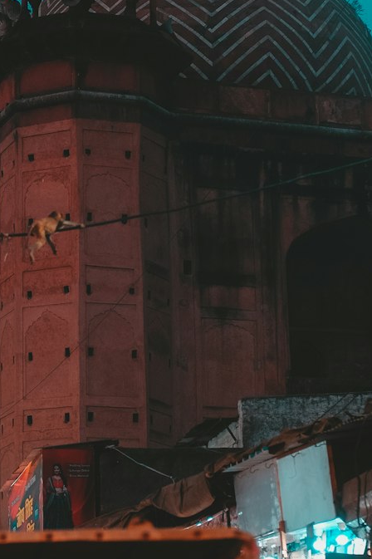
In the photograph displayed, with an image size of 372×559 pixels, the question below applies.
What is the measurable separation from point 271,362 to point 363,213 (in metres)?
2.58

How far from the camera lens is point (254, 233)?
2255 cm

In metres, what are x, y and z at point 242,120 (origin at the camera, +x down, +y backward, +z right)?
(-2.19, -22.68, 0.78)

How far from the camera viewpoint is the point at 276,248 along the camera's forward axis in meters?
22.6

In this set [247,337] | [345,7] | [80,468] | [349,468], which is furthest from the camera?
[345,7]

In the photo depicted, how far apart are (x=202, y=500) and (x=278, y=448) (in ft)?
4.87

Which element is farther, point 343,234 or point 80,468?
point 343,234

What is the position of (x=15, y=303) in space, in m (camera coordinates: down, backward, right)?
(0.30, -20.82, -2.16)

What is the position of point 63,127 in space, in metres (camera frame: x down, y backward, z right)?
(-1.95, -21.10, -1.57)

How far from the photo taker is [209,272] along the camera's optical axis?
22.1 metres

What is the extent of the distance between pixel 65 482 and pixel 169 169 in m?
5.30

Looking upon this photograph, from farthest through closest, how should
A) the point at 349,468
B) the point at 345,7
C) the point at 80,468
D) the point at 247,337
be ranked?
the point at 345,7 > the point at 247,337 > the point at 80,468 > the point at 349,468

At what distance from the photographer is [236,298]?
22147mm

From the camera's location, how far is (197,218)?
72.9 ft

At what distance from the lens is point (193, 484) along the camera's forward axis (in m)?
12.6

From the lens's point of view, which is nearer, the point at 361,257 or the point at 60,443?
the point at 60,443

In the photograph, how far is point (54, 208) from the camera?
20.8 metres

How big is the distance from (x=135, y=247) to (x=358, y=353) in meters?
4.52

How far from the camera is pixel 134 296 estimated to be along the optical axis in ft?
67.8

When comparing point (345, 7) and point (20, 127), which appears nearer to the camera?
point (20, 127)

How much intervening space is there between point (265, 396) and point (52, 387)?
8.59 feet

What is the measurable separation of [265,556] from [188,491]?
76 centimetres

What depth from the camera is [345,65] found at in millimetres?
27715
